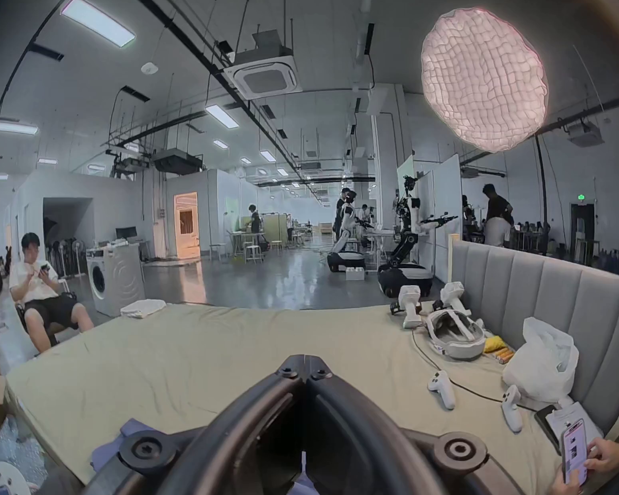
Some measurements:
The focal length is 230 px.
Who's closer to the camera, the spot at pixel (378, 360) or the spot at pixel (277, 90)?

The spot at pixel (378, 360).

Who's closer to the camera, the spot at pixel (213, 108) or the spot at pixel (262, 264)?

The spot at pixel (213, 108).

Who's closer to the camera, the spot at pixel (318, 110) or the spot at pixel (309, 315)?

The spot at pixel (309, 315).

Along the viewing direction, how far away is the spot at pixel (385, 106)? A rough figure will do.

Approximately 5.6 meters.

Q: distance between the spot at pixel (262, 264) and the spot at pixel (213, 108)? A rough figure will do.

Approximately 3.8 meters.

